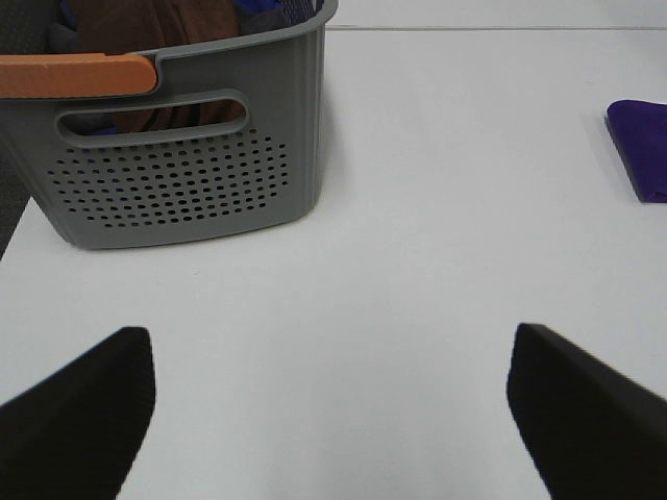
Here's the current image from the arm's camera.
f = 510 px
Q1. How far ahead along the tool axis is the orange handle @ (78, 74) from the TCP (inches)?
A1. It's 7.7 in.

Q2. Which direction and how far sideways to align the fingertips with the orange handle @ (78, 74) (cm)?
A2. Roughly 13.5 cm to the left.

